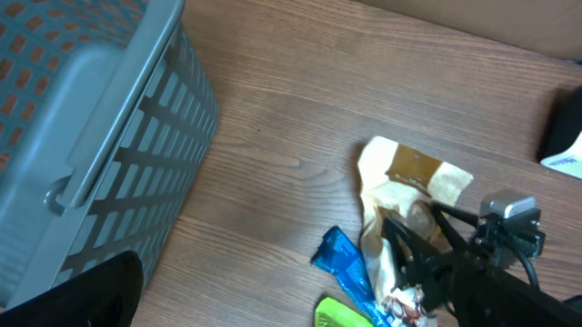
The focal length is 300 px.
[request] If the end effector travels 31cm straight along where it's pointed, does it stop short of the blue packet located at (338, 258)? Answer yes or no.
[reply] no
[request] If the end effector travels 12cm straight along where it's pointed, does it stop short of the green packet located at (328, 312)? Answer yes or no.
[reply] yes
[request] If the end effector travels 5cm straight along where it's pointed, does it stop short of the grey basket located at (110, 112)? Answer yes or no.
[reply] yes
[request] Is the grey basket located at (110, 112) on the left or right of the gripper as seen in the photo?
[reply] left
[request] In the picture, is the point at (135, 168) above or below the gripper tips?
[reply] The point at (135, 168) appears above the gripper tips in the picture.
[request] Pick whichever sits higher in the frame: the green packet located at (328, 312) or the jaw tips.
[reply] In the frame, the jaw tips appear higher than the green packet located at (328, 312).
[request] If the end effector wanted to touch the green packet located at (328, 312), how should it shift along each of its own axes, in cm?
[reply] It's 4.9cm to the right, 27.7cm down and 19.3cm forward.
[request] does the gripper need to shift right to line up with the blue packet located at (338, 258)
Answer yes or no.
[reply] yes
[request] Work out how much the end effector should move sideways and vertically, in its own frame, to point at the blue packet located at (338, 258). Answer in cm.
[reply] To center the blue packet located at (338, 258) on the tool axis, the gripper moves 6.2cm to the right and 21.3cm down.
